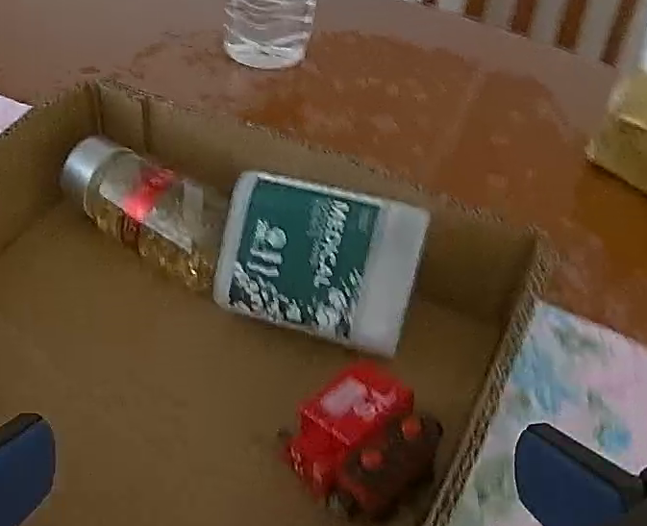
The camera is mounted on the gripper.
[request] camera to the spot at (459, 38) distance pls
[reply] The spot at (459, 38) sits about 56.8cm away.
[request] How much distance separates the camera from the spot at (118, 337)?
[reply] 31.2cm.
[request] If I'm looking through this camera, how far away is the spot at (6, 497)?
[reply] Around 10.6cm.
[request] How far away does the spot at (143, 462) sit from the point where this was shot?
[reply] Approximately 26.9cm.
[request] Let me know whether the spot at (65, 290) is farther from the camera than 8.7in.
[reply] Yep.
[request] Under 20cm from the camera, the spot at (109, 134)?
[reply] Nope.
